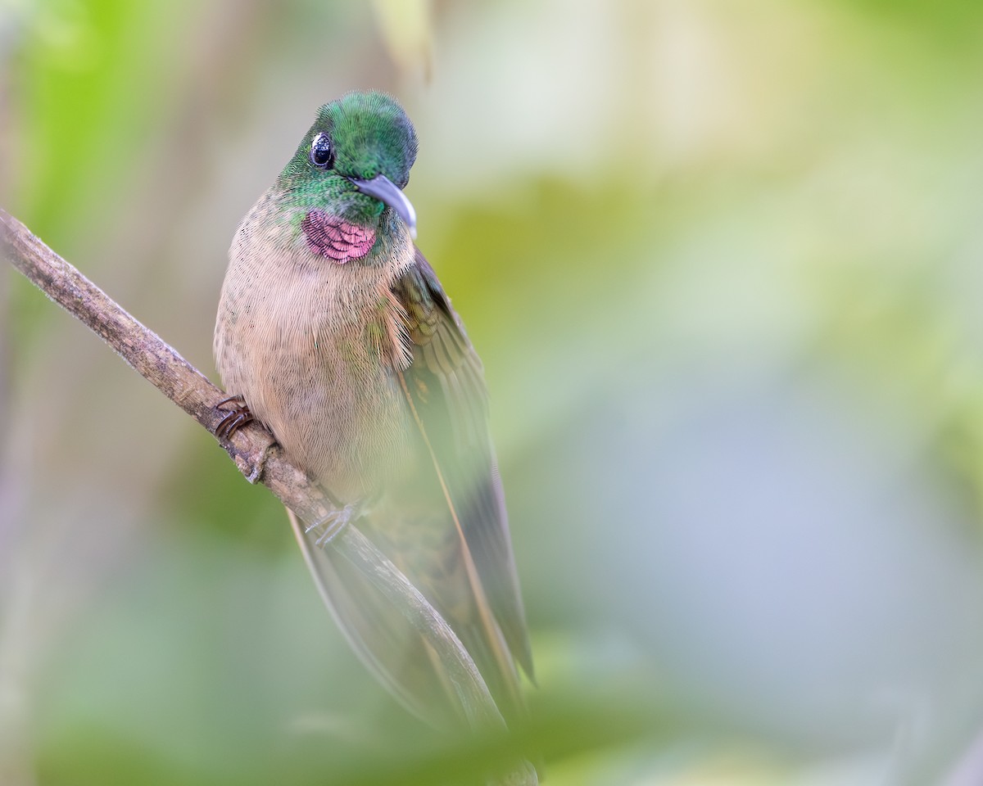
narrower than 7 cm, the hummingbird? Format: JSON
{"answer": true}

